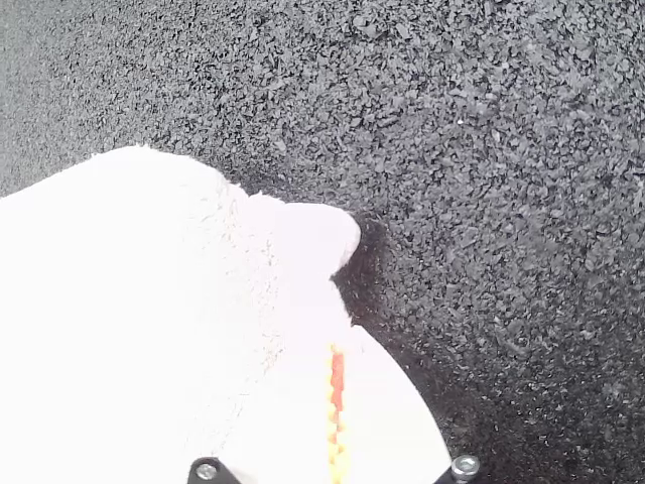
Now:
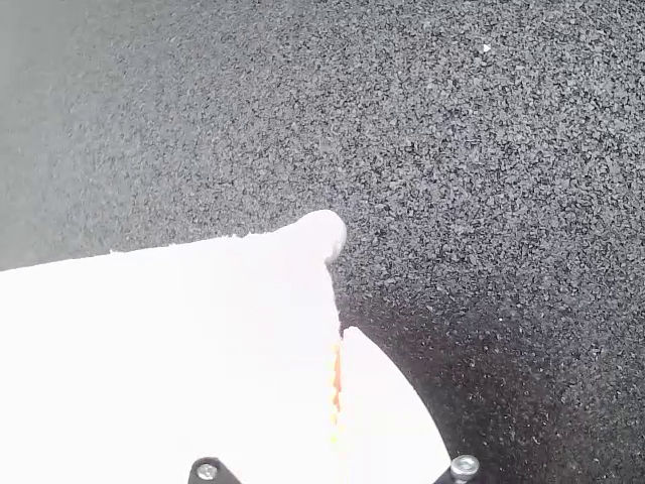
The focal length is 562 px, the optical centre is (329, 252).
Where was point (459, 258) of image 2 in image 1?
[380, 32]
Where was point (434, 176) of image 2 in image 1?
out of view
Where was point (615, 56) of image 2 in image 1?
out of view
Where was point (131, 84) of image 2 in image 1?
out of view
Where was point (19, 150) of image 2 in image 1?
out of view
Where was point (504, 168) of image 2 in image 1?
out of view
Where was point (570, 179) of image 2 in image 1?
out of view
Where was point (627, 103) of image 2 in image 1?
out of view
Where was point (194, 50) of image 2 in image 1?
out of view
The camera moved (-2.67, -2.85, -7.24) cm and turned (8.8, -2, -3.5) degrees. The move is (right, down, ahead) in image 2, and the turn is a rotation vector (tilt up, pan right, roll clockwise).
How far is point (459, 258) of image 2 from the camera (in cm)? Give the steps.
In image 1: (380, 32)
Lens distortion: too large to triangulate
Estimated depth ≈ 17.9 cm
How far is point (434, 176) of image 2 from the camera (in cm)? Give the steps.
In image 1: out of view, so can't triangulate
Estimated depth ≈ 18.6 cm
